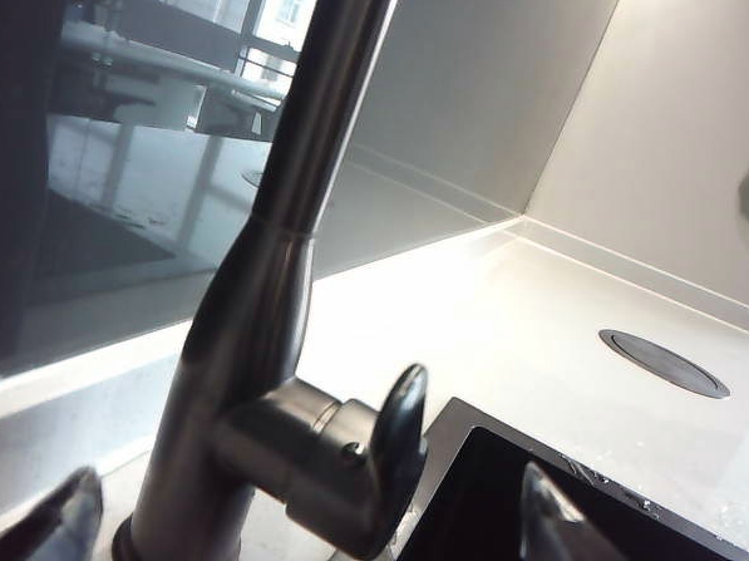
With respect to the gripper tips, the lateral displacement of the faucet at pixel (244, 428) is 0.032 m left.
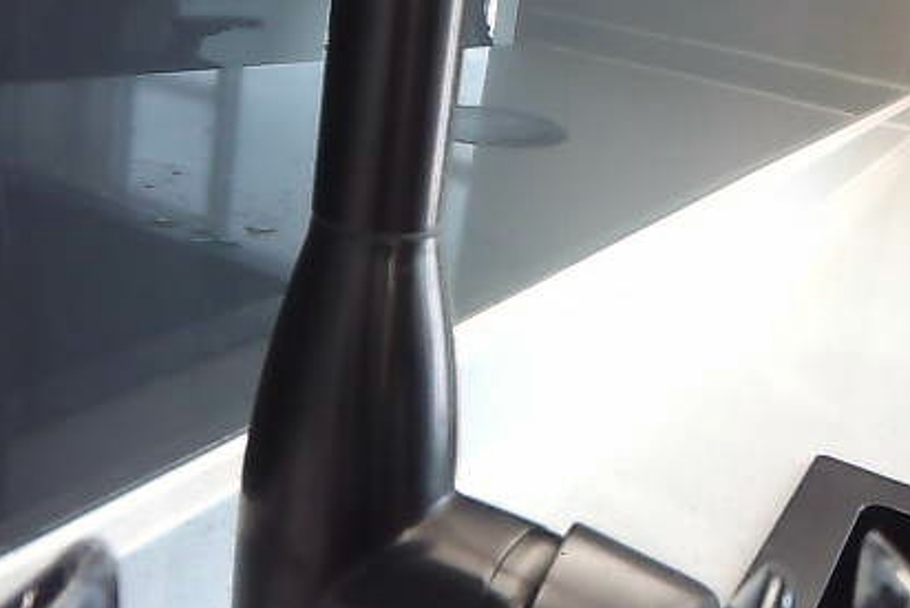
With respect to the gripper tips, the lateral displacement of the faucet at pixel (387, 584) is 0.026 m left.
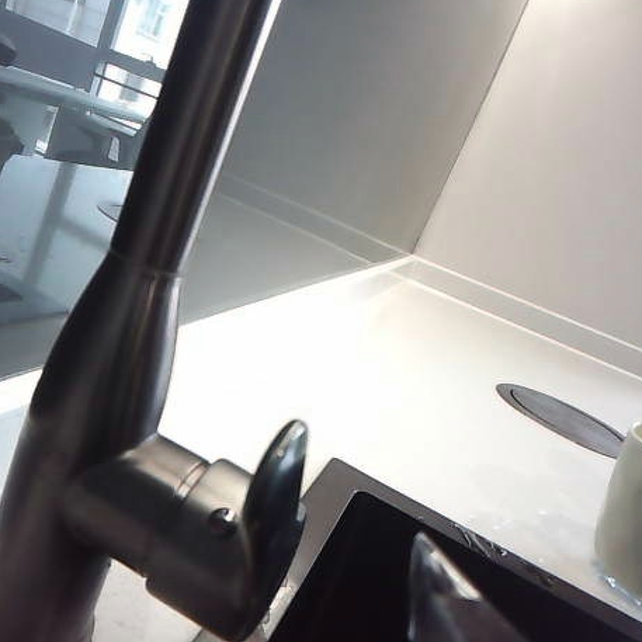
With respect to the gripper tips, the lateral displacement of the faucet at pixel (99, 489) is 0.031 m left.
